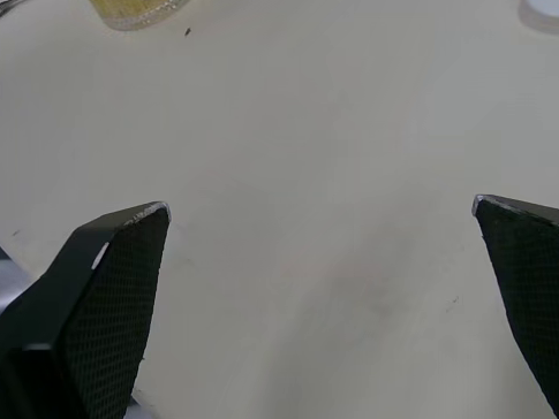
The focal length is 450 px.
From where this photo was taken, how far away is pixel column 219, row 12, in centimeters?

about 28.0 cm

From where this photo was taken, how far away is pixel column 297, row 259, in centimeters?

about 18.0 cm

From where this photo was taken, how far away is pixel column 228, row 260, in centimeters?

about 18.6 cm

From where this photo was taken, how far away is pixel column 333, row 223, in centimeters?

about 18.4 cm

From where this photo was taken, how far away is pixel column 347, row 416, in centimeters?

about 14.6 cm

